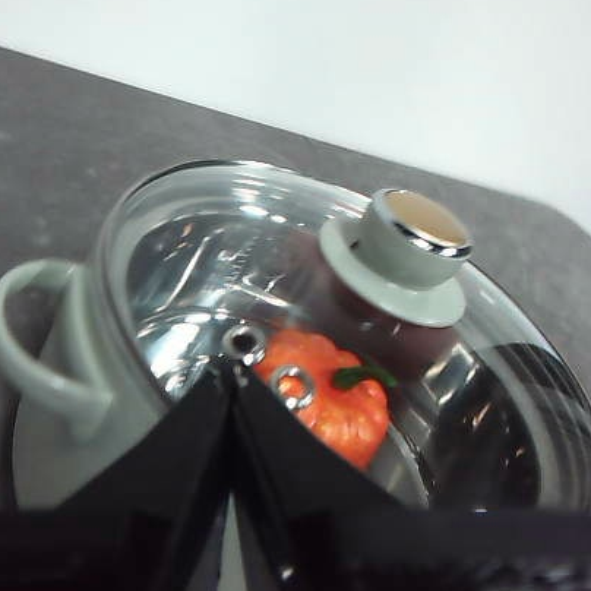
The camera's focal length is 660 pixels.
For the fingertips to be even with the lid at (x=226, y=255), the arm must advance 22.6 cm.
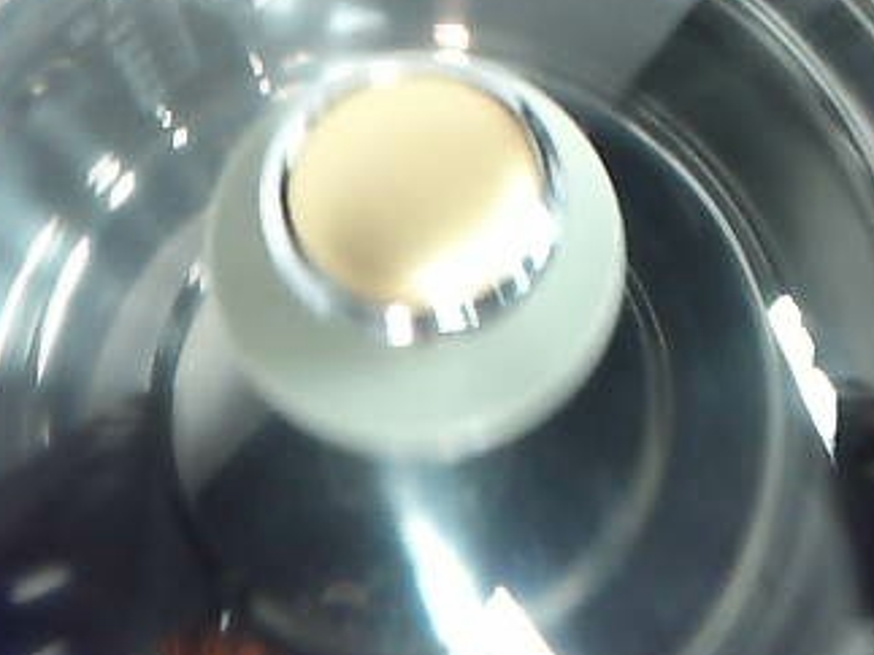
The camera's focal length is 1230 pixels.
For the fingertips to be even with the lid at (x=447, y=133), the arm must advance 6.2 cm.
